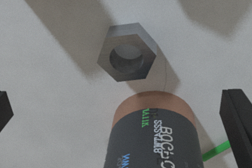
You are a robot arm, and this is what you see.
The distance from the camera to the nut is 128 mm.
